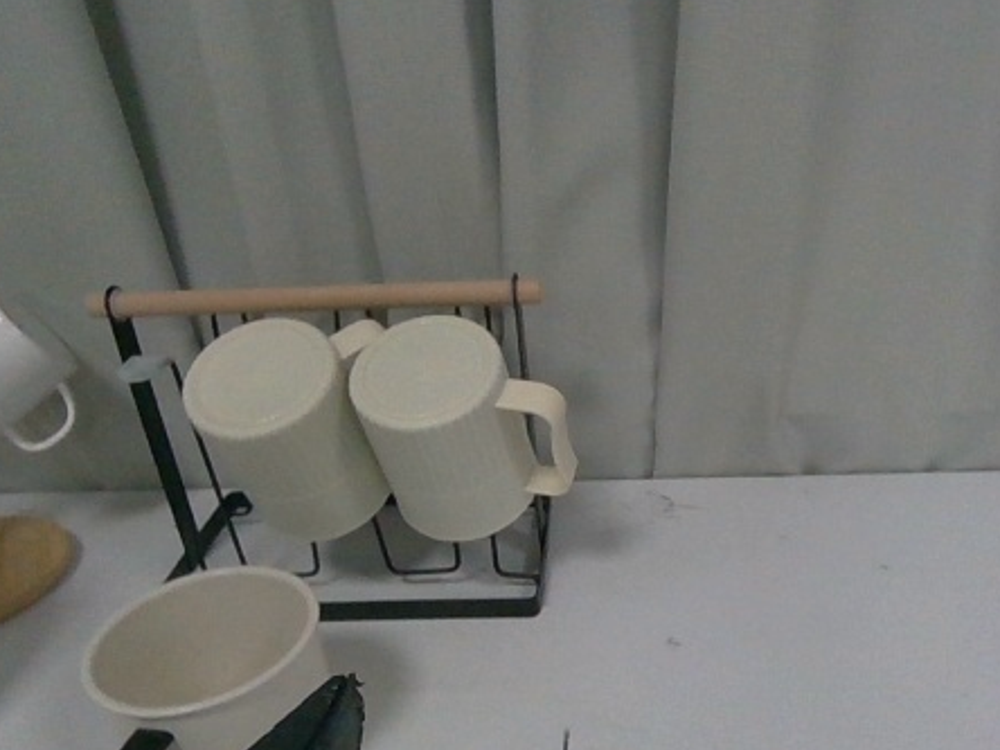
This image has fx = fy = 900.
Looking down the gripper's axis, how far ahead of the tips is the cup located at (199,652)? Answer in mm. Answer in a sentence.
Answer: Measured along the approach axis, the fingertips are short of the cup located at (199,652) by 242 mm.
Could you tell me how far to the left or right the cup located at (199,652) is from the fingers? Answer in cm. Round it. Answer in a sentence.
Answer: The lateral move that lines the hand up with the cup located at (199,652) is 20 cm left.
